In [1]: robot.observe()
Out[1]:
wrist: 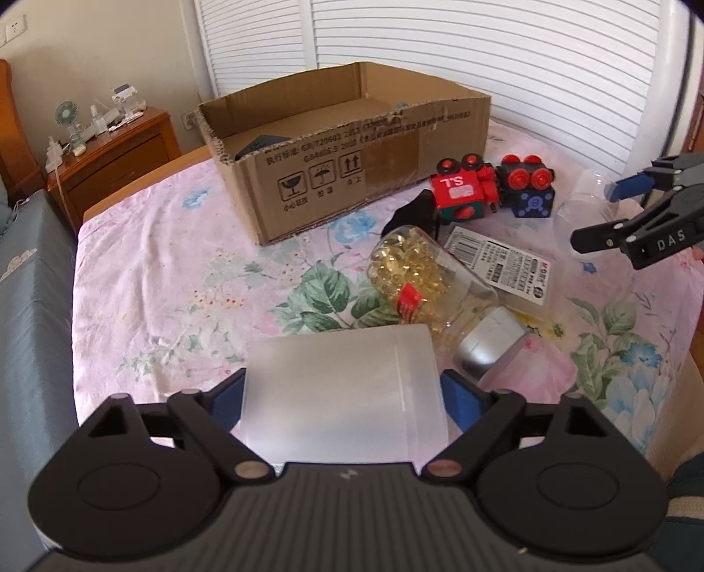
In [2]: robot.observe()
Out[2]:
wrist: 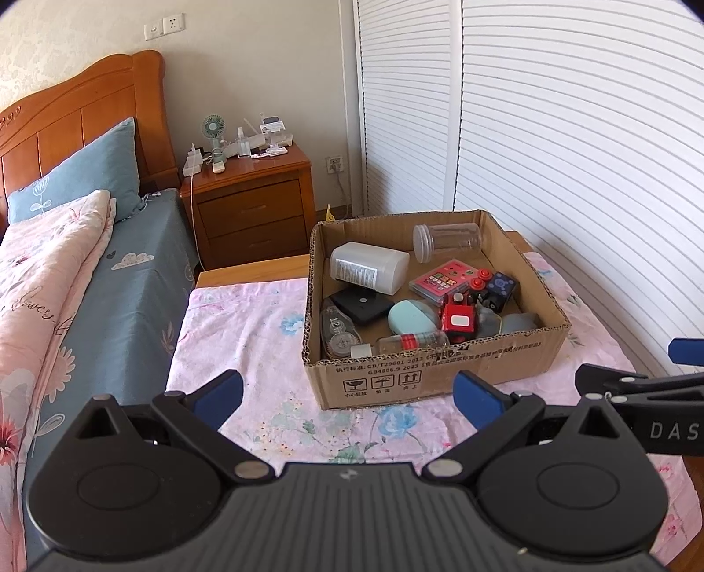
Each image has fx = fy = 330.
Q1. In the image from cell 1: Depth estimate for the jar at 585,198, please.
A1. 7.5 in

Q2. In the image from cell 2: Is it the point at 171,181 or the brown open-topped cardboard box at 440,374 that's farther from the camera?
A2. The point at 171,181

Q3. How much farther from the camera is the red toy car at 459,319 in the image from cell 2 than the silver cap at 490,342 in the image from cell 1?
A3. 6.5 in

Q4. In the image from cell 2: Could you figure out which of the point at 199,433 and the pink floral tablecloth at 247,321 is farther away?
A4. The pink floral tablecloth at 247,321

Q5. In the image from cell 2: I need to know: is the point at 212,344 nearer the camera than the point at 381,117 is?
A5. Yes

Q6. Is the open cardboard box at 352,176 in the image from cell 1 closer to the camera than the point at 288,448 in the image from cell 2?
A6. Yes

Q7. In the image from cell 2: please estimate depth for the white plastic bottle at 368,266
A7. 14.8 in

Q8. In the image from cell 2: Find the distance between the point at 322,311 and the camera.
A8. 14.6 in

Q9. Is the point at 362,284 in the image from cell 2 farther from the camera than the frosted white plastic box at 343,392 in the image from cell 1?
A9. Yes

